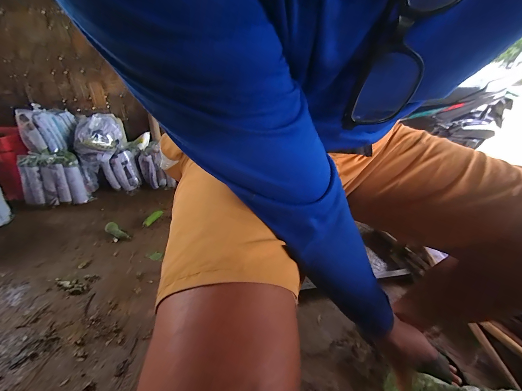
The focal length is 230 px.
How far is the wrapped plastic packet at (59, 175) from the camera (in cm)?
118.7
